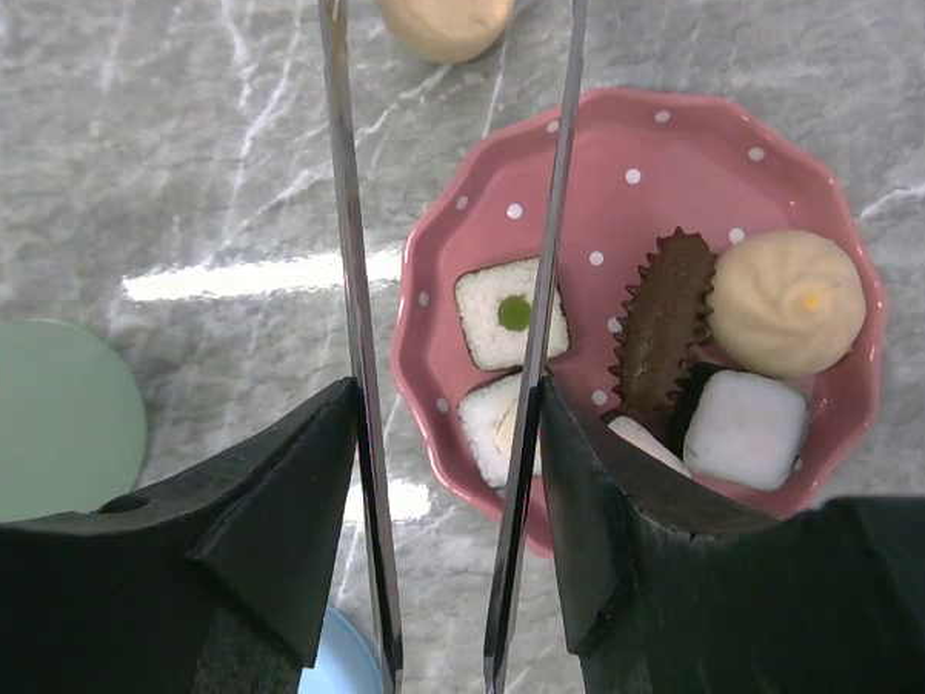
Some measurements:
- To bring the blue lid at <348, 670> to the pink plate at <662, 162>, should the robot move it toward the left or the right side of the image?
= right
- The blue lid at <348, 670> remains still. In the picture, must the pink plate at <662, 162> travel down or up to get to it?
= down
